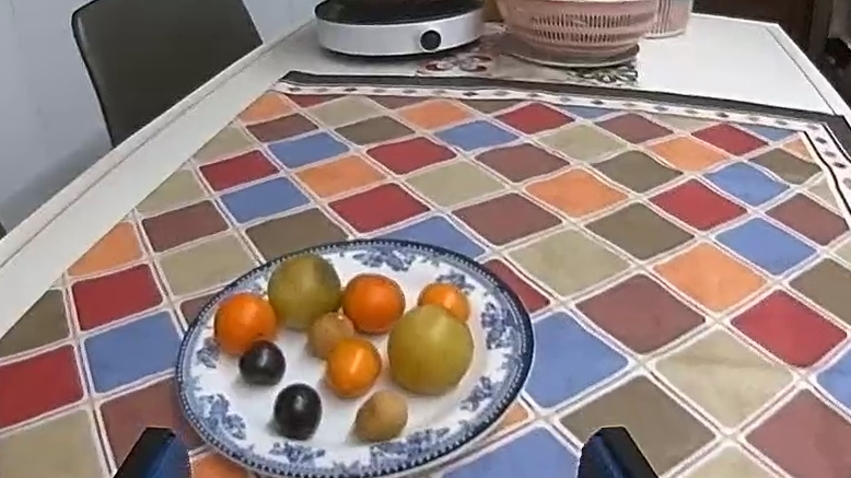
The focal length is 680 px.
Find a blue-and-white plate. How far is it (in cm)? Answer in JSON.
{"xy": [499, 374], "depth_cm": 37.9}
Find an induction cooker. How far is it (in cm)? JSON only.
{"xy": [385, 35], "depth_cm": 86.9}
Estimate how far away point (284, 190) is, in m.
0.614
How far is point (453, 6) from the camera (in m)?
0.895
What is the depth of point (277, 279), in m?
0.425
